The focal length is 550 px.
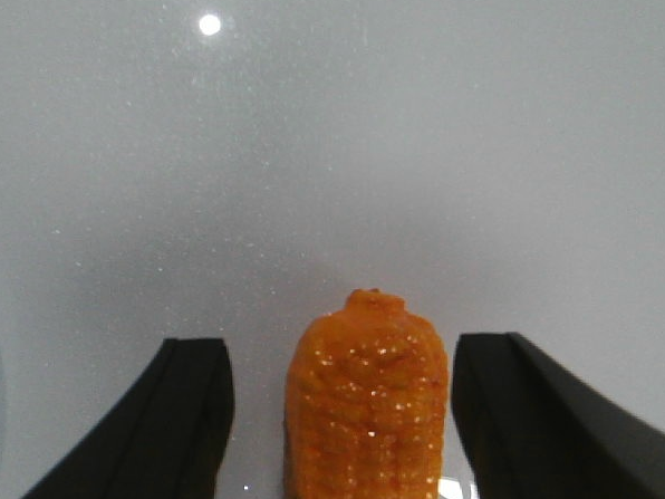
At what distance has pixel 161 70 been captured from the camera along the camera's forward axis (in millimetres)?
200

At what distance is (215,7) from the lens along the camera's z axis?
204 millimetres

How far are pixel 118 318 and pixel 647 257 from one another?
0.184 metres

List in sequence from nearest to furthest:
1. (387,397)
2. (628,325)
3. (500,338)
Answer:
1. (500,338)
2. (387,397)
3. (628,325)

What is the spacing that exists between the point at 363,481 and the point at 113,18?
0.180m

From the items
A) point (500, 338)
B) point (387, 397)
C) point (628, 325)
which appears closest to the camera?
point (500, 338)

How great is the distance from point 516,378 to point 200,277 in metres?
0.122

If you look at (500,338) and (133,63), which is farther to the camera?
(133,63)

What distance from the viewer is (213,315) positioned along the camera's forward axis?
0.190 meters

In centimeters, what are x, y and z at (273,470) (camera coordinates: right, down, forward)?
(-1.9, 7.3, 18.5)

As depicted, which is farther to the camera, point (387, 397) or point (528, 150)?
point (528, 150)

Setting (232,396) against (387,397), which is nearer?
(232,396)

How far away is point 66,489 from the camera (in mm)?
74

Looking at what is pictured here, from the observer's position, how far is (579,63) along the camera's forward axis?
0.664ft

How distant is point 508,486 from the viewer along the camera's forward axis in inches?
3.32

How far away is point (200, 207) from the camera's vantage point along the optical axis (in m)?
0.195

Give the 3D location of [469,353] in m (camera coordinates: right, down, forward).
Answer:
(0.027, 0.020, 0.109)

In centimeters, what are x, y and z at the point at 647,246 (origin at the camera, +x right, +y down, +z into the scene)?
(11.0, -0.1, 19.5)

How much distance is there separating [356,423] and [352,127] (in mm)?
104

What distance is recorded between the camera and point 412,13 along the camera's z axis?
0.669 ft

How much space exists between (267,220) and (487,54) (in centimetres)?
10.2

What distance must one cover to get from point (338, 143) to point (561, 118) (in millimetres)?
81

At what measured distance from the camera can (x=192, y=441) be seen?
0.085m
